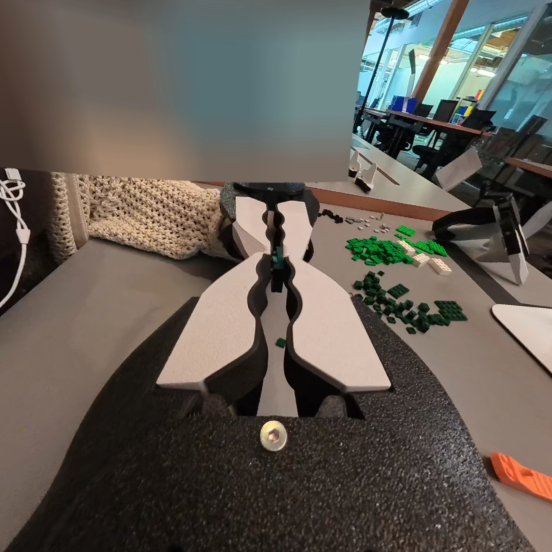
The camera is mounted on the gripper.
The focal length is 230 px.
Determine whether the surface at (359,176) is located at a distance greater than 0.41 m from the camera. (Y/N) Y
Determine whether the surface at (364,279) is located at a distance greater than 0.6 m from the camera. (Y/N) N
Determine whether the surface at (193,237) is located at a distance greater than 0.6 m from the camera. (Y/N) N
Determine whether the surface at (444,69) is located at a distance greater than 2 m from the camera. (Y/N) Y
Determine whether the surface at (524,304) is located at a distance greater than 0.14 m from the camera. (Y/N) Y
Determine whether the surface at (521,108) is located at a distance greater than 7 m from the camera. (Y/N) N
